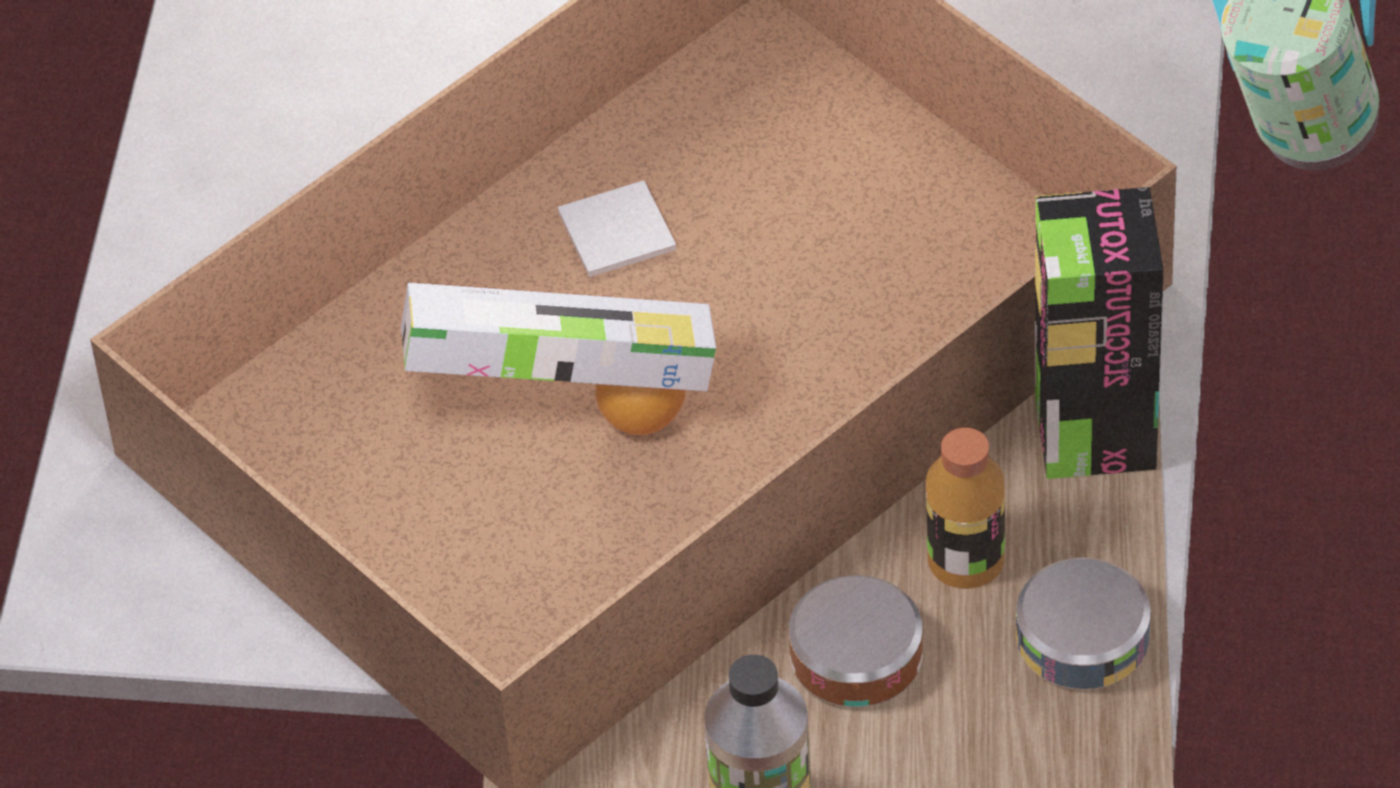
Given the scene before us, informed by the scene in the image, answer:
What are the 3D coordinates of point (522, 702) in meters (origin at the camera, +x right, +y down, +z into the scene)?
(-0.109, 0.190, 3.157)

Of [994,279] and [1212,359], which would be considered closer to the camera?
[994,279]

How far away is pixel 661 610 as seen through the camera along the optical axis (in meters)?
3.217

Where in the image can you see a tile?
[616, 228]

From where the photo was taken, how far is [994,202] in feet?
11.544

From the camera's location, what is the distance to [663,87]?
3.601 metres

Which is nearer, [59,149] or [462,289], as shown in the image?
[462,289]

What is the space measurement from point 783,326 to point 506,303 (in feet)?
0.738

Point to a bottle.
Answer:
(965,512)

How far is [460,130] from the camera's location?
3.484 meters

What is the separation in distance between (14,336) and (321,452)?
0.962 metres

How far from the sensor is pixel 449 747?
401.8 cm

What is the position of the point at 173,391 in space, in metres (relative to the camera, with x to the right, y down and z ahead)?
(-0.351, -0.002, 3.416)

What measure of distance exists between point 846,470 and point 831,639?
0.114 m

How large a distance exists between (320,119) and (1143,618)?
734 mm

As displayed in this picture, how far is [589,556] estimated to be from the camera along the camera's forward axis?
334.0cm

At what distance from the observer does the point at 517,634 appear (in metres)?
3.303

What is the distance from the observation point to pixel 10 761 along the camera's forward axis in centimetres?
402.9
